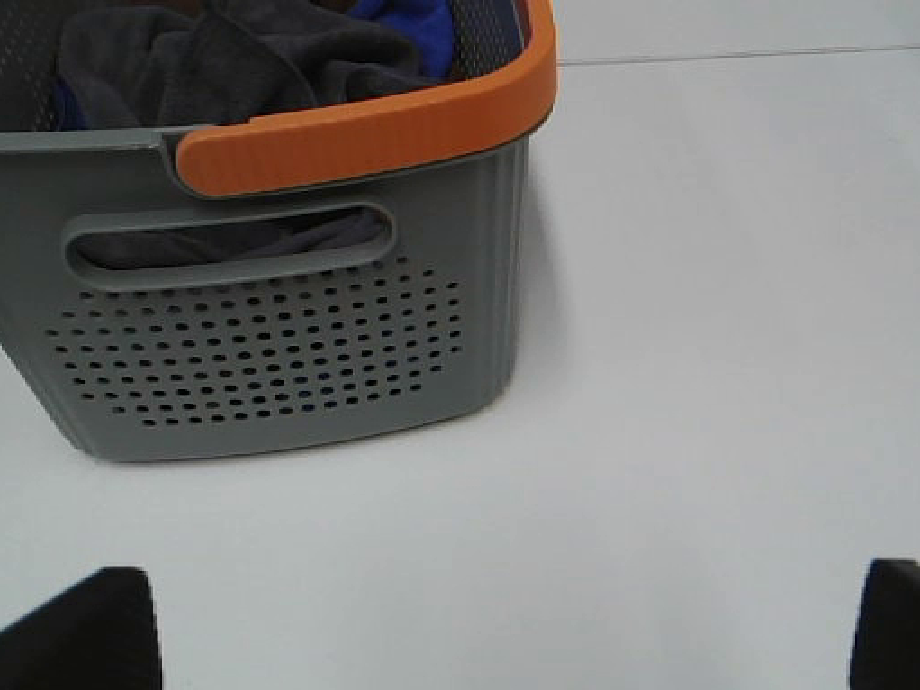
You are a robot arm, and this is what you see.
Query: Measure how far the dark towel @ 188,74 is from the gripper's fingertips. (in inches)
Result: About 16.2 in
